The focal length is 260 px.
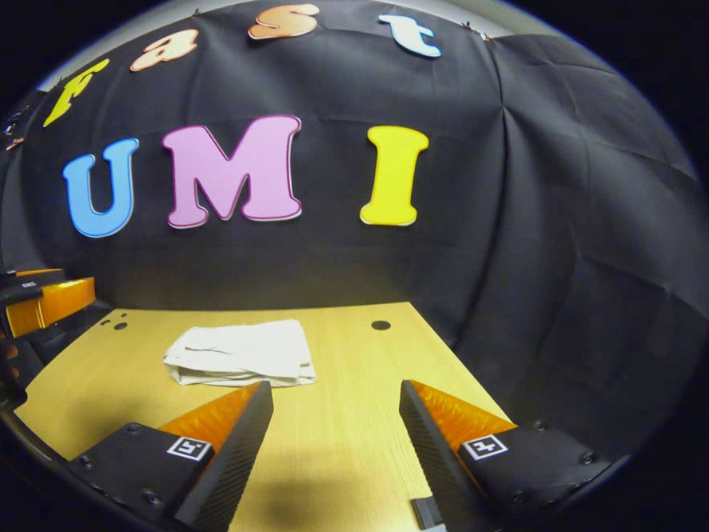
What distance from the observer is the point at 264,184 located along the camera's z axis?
0.579m

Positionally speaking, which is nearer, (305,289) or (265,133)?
(265,133)

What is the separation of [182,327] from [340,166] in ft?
2.276

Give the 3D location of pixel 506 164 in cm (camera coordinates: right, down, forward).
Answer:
(49.5, -37.3, 66.0)

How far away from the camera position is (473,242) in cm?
77.9

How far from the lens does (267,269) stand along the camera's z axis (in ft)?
2.303

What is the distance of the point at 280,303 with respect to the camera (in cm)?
77.4

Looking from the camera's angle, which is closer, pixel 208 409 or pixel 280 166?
pixel 208 409

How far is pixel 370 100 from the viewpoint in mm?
528

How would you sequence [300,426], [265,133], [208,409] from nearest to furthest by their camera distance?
1. [208,409]
2. [300,426]
3. [265,133]

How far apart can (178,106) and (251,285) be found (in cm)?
62.6

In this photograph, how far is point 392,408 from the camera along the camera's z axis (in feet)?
1.346

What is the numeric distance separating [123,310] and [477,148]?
1378mm

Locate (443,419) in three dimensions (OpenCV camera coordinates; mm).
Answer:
(43, 79, 93)

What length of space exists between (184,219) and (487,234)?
906mm

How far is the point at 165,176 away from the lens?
0.489 metres

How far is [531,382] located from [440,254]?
603 mm

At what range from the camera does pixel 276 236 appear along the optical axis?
0.660 metres

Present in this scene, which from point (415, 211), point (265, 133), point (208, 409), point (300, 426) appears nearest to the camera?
point (208, 409)

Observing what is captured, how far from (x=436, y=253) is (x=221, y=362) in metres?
0.701

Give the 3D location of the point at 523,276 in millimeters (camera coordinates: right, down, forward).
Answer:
(530, 30, 671)

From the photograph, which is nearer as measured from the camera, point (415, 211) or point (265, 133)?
point (265, 133)

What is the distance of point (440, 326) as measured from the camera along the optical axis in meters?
0.899
